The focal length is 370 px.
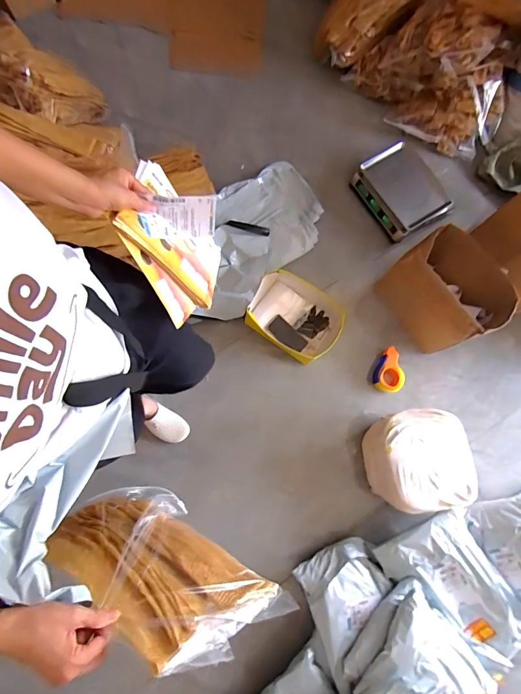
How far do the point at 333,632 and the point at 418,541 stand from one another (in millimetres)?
358

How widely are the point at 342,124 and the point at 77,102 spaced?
1.063m

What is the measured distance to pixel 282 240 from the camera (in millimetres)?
1406

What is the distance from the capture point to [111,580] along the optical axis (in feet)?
1.643

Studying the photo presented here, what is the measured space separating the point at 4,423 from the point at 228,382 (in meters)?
1.135

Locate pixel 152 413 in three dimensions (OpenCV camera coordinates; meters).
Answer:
(-0.360, 0.221, 1.226)

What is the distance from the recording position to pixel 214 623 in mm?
463

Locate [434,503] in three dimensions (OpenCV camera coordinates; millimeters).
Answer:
(515, 463, 1089)

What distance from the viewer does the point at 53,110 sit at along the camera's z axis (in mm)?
1275

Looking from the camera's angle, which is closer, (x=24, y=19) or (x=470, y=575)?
(x=470, y=575)

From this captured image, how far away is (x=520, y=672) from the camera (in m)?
1.188

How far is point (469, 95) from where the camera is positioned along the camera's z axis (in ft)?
4.504

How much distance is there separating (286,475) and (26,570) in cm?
97.0

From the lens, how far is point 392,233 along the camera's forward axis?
1452mm

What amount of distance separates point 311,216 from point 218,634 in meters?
1.341

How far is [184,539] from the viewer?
0.608 metres

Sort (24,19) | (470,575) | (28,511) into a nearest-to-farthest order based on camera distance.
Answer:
(28,511) < (470,575) < (24,19)

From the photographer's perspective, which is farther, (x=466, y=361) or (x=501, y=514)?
(x=466, y=361)

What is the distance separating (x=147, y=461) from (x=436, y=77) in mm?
1753

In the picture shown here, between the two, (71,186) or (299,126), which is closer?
(71,186)

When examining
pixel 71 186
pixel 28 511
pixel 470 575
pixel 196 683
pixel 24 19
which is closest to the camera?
pixel 28 511

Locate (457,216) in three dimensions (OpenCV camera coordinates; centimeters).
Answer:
(80.1, -53.3, 149.4)

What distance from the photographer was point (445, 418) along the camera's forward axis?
1156 millimetres
